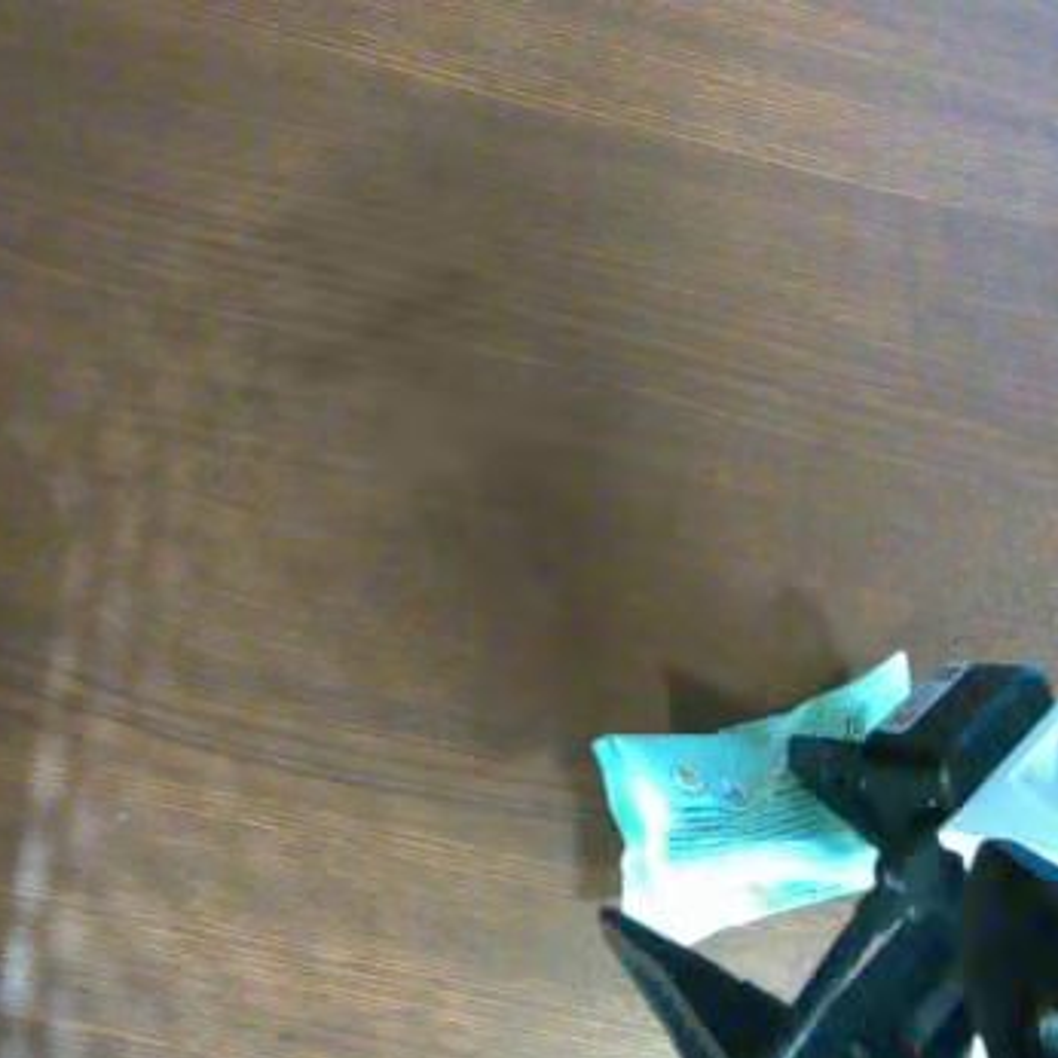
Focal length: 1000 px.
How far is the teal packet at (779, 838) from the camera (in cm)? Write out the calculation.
Real size ≈ 6.7 cm
Edge pixels: (747, 721), (799, 907)
Size in the image = √((799 − 747)² + (907 − 721)²) = 193 px
Depth = focal length × real size / size in the image = 1000 × 6.7 / 193 = 34.7 cm
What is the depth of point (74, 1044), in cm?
36.0
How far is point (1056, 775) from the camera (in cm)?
21.4
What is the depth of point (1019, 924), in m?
0.082
